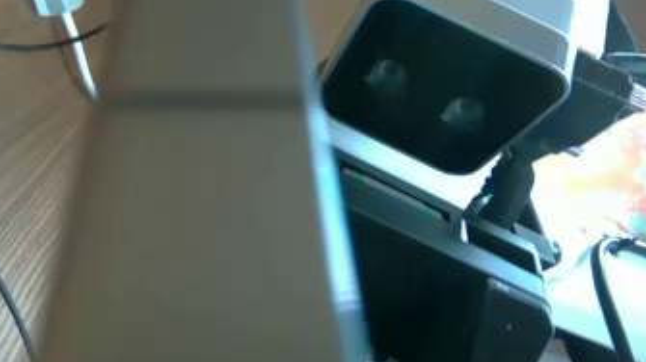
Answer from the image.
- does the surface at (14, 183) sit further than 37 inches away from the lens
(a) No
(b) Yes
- a
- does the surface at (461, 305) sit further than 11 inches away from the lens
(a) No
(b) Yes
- a
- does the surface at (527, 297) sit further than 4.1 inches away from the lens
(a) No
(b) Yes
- b
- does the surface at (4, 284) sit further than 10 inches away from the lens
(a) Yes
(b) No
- a
